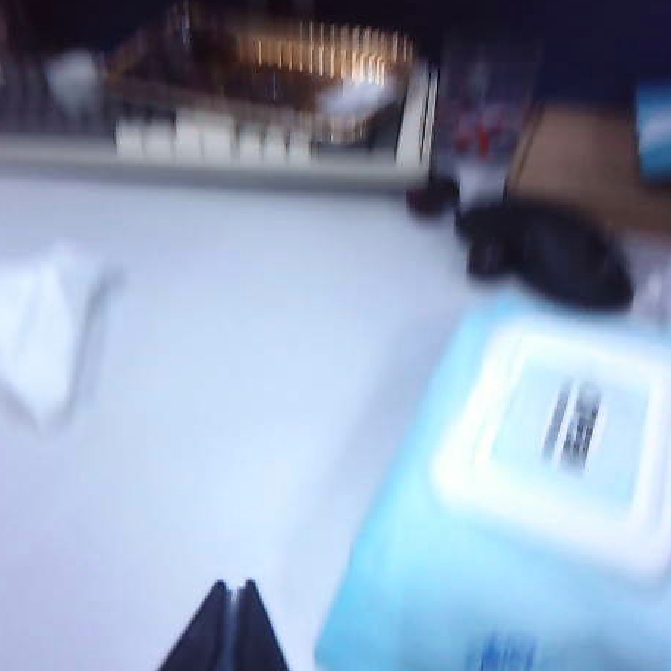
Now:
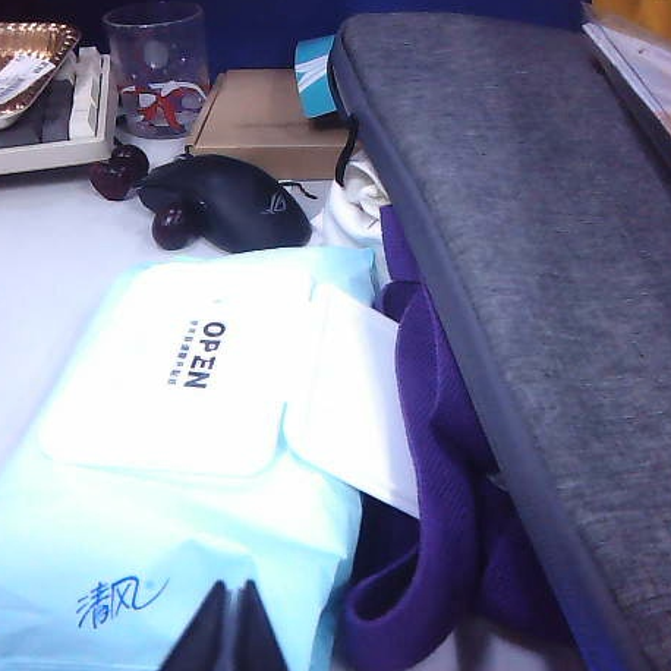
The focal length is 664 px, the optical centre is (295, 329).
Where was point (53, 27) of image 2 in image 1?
[396, 44]
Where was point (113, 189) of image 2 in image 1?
[425, 212]
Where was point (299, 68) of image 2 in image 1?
[642, 119]
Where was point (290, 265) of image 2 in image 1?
[660, 351]
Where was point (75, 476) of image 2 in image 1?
[466, 529]
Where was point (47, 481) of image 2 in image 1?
[439, 525]
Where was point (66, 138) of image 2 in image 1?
[393, 157]
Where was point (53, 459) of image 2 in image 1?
[443, 504]
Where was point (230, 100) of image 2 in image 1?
[551, 140]
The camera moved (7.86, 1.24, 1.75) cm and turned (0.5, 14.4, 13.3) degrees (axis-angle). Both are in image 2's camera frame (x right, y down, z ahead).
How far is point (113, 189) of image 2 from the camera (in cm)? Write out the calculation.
In image 1: (425, 212)
Lens distortion: small
With the camera's turn undone = (425, 212) rotated by (-0.5, -14.4, -13.3) degrees = (229, 212)
Parallax in x = 229 - 113 = 116 px
Pixels from centre = 229 - 295 = -66 px
Depth = (focal length × move right - pixels from centre × move ahead) / parallax = (664 × 7.86 - (-66) × 1.75) / 116 = (5219.04 - (-115.5)) / 116 = 5334.54 / 116 = 46.0 cm
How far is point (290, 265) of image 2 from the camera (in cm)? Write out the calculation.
In image 1: (660, 351)
Lens distortion: small
With the camera's turn undone = (660, 351) rotated by (-0.5, -14.4, -13.3) degrees = (463, 296)
Parallax in x = 463 - 290 = 173 px
Pixels from centre = 463 - 295 = 168 px
Depth = (focal length × move right - pixels from centre × move ahead) / parallax = (664 × 7.86 - 168 × 1.75) / 173 = (5219.04 - 294) / 173 = 4925.04 / 173 = 28.5 cm
